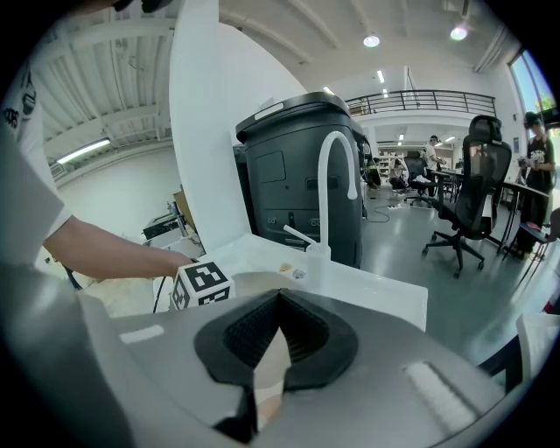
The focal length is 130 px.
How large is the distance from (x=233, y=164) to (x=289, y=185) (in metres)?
0.28

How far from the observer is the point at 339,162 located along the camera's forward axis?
1.365ft

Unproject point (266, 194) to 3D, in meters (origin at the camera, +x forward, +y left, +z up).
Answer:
(0.598, 0.067, 0.136)

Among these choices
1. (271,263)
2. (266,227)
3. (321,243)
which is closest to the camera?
(321,243)

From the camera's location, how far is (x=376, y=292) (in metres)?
0.24

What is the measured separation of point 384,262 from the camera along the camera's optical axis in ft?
3.37

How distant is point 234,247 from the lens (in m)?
0.56

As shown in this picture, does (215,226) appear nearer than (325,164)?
No

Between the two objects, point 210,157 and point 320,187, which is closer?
point 320,187

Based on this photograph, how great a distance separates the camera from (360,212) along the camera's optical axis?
526mm

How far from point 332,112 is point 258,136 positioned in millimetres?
310

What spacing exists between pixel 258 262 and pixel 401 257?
137.4 centimetres

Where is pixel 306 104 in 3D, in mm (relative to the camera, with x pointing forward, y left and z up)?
(326, -81, 375)

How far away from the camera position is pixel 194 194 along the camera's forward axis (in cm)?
49.0

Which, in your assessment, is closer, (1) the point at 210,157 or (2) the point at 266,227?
(1) the point at 210,157

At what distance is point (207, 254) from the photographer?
0.53 m

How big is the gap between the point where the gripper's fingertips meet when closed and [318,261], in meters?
0.18

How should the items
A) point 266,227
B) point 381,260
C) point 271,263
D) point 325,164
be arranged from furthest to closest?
point 381,260
point 266,227
point 271,263
point 325,164

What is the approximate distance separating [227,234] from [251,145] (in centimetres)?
43.0

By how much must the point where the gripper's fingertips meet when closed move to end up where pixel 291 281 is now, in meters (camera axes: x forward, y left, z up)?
(0.237, -0.037, -0.104)

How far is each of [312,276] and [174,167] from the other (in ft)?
12.66

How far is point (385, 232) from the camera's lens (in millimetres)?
1419

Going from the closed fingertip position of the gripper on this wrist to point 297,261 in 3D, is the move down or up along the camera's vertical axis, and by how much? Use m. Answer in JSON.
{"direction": "down", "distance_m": 0.066}

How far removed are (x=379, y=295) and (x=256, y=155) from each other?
652 mm

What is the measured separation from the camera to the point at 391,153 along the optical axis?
12.128 ft

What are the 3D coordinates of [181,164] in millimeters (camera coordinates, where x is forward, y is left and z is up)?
(459, 425, 254)

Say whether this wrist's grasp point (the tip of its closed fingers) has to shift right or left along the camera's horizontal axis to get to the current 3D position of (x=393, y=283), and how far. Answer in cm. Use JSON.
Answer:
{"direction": "right", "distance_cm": 26.6}
